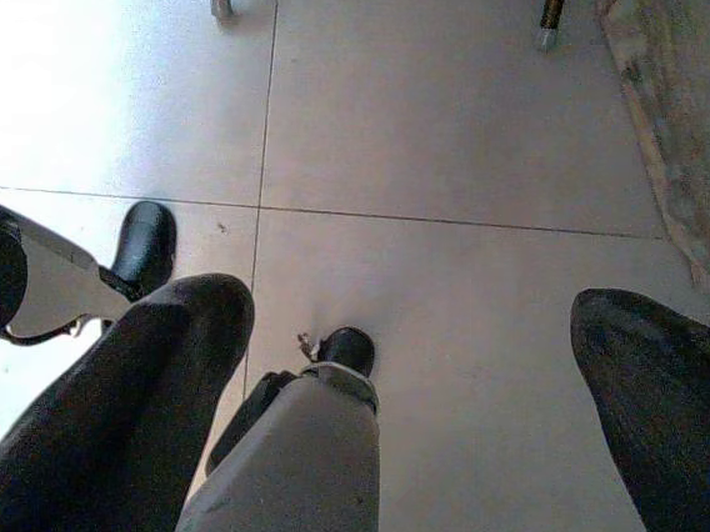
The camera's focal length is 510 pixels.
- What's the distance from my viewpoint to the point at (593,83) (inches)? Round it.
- 25 in
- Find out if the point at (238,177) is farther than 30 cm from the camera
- Yes
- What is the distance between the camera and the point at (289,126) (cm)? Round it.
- 64 cm
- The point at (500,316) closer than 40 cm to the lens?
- No
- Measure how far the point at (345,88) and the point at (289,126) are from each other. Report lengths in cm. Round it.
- 9 cm
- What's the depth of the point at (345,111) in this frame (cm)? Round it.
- 63 cm
